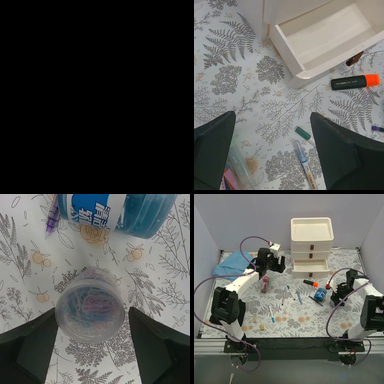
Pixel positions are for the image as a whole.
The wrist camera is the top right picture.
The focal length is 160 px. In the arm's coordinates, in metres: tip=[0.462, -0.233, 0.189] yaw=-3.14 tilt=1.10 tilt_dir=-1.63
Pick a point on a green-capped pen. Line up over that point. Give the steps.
Green-capped pen: at (302, 133)
Spot straight below the gripper: (262, 123)
Gap right in the image ≈ 0.079 m
Gap up in the image ≈ -0.020 m
Image right, in the arm's axes = (cos(yaw), sin(yaw)) = (cos(-3.14), sin(-3.14)) = (-1.000, -0.002)
Image up, in the arm's axes = (-sin(yaw), cos(yaw)) = (0.002, -1.000)
Move = gap right * image right + gap up * image up = 0.079 * (-1.000, -0.002) + (-0.020) * (0.002, -1.000) = (-0.079, 0.020) m
New position = tip + move = (0.462, -0.233) + (-0.079, 0.020) = (0.383, -0.213) m
Length of the move = sqrt((-0.079)^2 + 0.020^2) = 0.081 m
Already lined up (within 0.02 m)? 0.081 >= 0.02, so no
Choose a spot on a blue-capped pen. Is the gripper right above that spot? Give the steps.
Blue-capped pen: at (302, 154)
Spot straight below the gripper: (262, 123)
Gap right in the image ≈ 0.076 m
Gap up in the image ≈ -0.058 m
Image right, in the arm's axes = (cos(yaw), sin(yaw)) = (cos(-3.14), sin(-3.14)) = (-1.000, -0.002)
Image up, in the arm's axes = (-sin(yaw), cos(yaw)) = (0.002, -1.000)
Move = gap right * image right + gap up * image up = 0.076 * (-1.000, -0.002) + (-0.058) * (0.002, -1.000) = (-0.076, 0.058) m
New position = tip + move = (0.462, -0.233) + (-0.076, 0.058) = (0.386, -0.175) m
Length of the move = sqrt((-0.076)^2 + 0.058^2) = 0.096 m
Lined up (within 0.02 m)? 0.096 >= 0.02, so no
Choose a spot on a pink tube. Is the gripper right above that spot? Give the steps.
Pink tube: at (232, 180)
Spot straight below the gripper: (262, 123)
Gap right in the image ≈ -0.050 m
Gap up in the image ≈ -0.096 m
Image right, in the arm's axes = (cos(yaw), sin(yaw)) = (cos(-3.14), sin(-3.14)) = (-1.000, -0.002)
Image up, in the arm's axes = (-sin(yaw), cos(yaw)) = (0.002, -1.000)
Move = gap right * image right + gap up * image up = -0.050 * (-1.000, -0.002) + (-0.096) * (0.002, -1.000) = (0.050, 0.096) m
New position = tip + move = (0.462, -0.233) + (0.050, 0.096) = (0.512, -0.137) m
Length of the move = sqrt(0.050^2 + 0.096^2) = 0.108 m
Lined up (within 0.02 m)? 0.108 >= 0.02, so no
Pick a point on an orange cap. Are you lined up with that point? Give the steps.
Orange cap: at (372, 80)
Spot straight below the gripper: (262, 123)
Gap right in the image ≈ 0.233 m
Gap up in the image ≈ 0.094 m
Image right, in the arm's axes = (cos(yaw), sin(yaw)) = (cos(-3.14), sin(-3.14)) = (-1.000, -0.002)
Image up, in the arm's axes = (-sin(yaw), cos(yaw)) = (0.002, -1.000)
Move = gap right * image right + gap up * image up = 0.233 * (-1.000, -0.002) + 0.094 * (0.002, -1.000) = (-0.233, -0.094) m
New position = tip + move = (0.462, -0.233) + (-0.233, -0.094) = (0.229, -0.327) m
Length of the move = sqrt((-0.233)^2 + (-0.094)^2) = 0.251 m
Lined up (within 0.02 m)? 0.251 >= 0.02, so no
